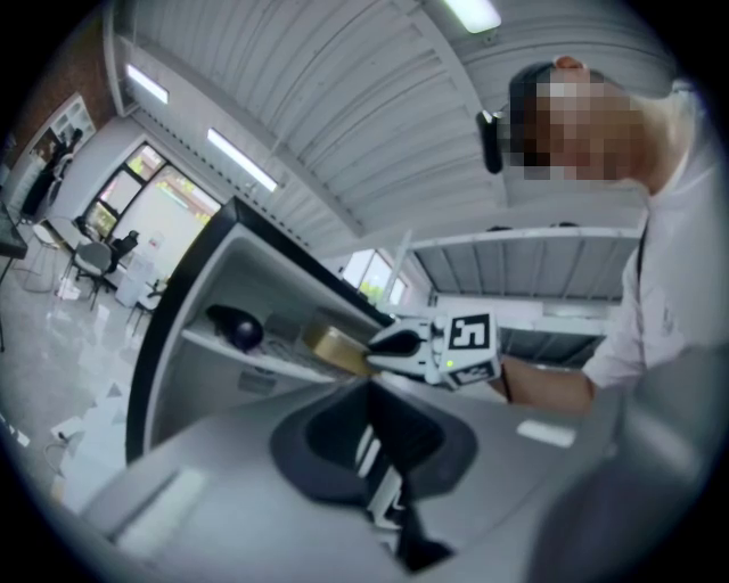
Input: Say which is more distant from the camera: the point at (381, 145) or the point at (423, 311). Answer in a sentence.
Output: Between the point at (381, 145) and the point at (423, 311), the more distant from the lens is the point at (381, 145).
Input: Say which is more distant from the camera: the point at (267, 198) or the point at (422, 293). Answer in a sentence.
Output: Between the point at (267, 198) and the point at (422, 293), the more distant from the lens is the point at (422, 293).
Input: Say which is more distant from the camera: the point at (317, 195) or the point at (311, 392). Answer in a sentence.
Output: Between the point at (317, 195) and the point at (311, 392), the more distant from the lens is the point at (317, 195).
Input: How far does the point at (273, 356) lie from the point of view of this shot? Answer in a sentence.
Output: The picture puts the point at (273, 356) at a depth of 0.23 meters.
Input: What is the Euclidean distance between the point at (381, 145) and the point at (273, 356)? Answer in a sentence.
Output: distance from the point at (381, 145) to the point at (273, 356) is roughly 1.95 meters
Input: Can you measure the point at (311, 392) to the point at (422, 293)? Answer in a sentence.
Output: Going straight from the point at (311, 392) to the point at (422, 293) covers 4.79 meters.
